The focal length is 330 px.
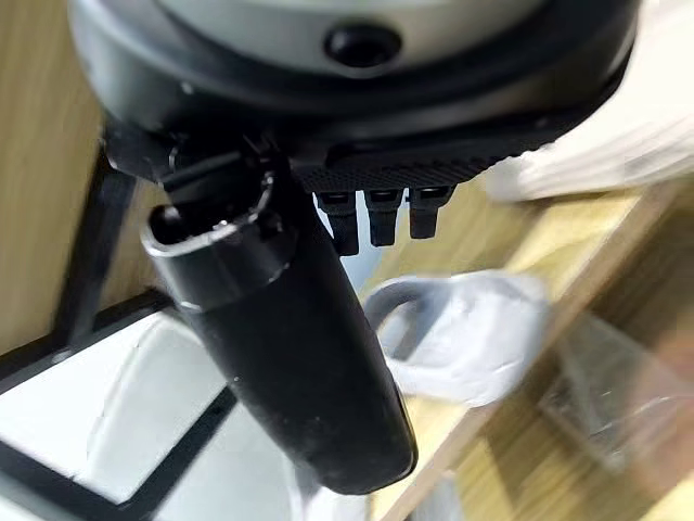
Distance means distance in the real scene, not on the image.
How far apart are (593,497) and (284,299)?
14.58 inches

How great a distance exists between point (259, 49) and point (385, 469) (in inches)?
4.40

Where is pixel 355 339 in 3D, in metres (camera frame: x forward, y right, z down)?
(0.076, 0.002, 0.016)

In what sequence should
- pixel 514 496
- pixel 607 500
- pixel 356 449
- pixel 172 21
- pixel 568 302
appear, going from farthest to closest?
pixel 514 496
pixel 607 500
pixel 568 302
pixel 356 449
pixel 172 21

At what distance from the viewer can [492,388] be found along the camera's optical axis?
177 millimetres

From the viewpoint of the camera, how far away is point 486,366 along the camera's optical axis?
0.178 meters

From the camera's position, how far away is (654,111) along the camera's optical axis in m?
0.118

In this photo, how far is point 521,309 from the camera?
17.3 cm

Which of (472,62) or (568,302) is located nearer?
(472,62)

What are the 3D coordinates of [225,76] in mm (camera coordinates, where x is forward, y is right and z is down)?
(44, -16, -26)

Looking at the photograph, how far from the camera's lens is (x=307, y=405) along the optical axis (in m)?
0.078

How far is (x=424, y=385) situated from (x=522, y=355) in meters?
0.057

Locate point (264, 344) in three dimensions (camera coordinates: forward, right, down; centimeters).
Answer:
(6.7, -1.7, 1.5)

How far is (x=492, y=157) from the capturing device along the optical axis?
0.064 m

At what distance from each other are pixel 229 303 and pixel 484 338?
157 mm

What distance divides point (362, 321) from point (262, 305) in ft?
0.089

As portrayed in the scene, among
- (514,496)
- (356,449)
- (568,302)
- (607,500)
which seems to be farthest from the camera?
(514,496)

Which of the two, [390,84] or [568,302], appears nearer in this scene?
[390,84]

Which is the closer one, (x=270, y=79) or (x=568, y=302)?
(x=270, y=79)

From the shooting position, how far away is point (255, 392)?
0.074 metres

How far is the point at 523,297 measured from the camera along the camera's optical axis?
0.573 ft

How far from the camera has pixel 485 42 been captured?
0.042 metres

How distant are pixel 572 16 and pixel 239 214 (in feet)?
0.184
